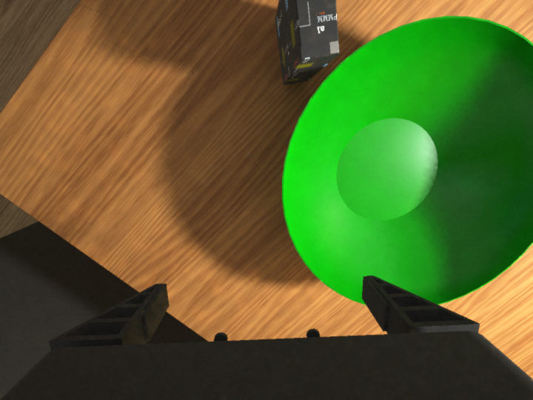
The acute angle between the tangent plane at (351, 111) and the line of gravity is 54 deg.
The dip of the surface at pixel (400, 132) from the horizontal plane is 0 deg.
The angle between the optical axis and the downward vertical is 16 deg.
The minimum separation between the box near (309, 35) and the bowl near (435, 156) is 0.6 centimeters.
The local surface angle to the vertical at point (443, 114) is 54 deg.
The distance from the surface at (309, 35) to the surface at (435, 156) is 19.0 centimeters.
